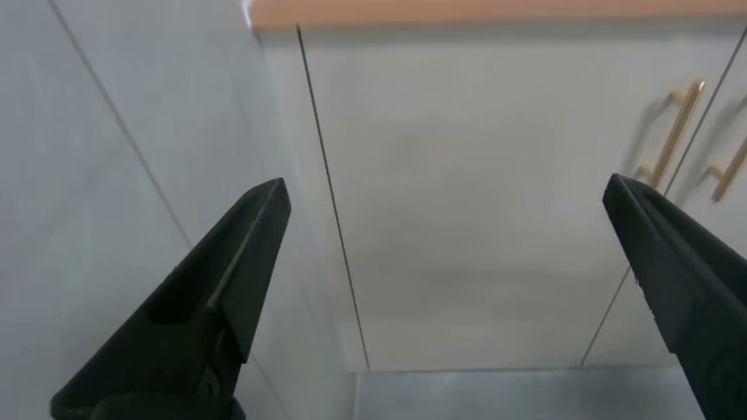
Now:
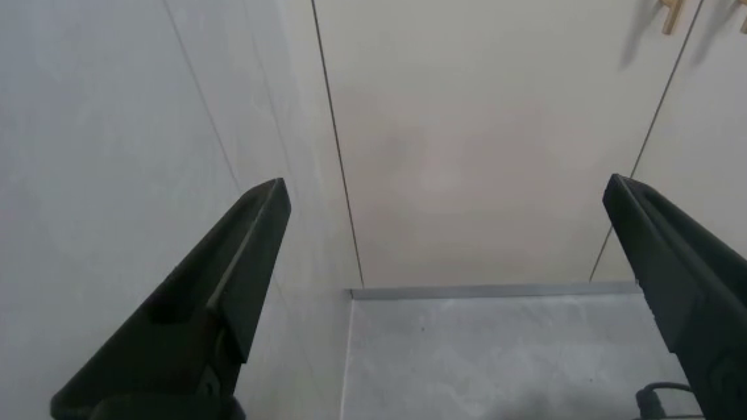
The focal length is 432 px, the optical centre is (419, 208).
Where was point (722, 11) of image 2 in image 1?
[697, 178]
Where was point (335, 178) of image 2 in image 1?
[343, 291]
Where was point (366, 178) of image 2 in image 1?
[373, 293]
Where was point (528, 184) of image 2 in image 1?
[523, 299]
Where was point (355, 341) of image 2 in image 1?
[360, 417]
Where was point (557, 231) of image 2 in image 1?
[550, 331]
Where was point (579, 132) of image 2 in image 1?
[568, 262]
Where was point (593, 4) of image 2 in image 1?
[580, 176]
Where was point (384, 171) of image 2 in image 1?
[389, 289]
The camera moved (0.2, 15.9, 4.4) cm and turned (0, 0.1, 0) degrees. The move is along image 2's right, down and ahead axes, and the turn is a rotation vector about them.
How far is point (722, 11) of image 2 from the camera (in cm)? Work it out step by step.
Same point in image 1: (697, 178)
Lens distortion: small
Corrected for the turn = (697, 178) rotated by (0, -0.1, 0) degrees = (696, 178)
Parallax in y = 178 - 11 = 167 px
Pixels from centre = 178 - 208 = -30 px
Depth = (focal length * move down - pixels from centre * move ahead) / parallax = (432 * 15.9 - (-30) * 4.4) / 167 = (6868.8 - (-132)) / 167 = 7000.8 / 167 = 41.9 cm
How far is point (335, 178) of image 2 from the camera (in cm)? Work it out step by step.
Same point in image 1: (343, 291)
Lens distortion: small
Corrected for the turn = (343, 291) rotated by (0, -0.1, 0) degrees = (342, 291)
Parallax in y = 291 - 178 = 113 px
Pixels from centre = 291 - 208 = 83 px
Depth = (focal length * move down - pixels from centre * move ahead) / parallax = (432 * 15.9 - 83 * 4.4) / 113 = (6868.8 - 365.2) / 113 = 6503.6 / 113 = 57.6 cm
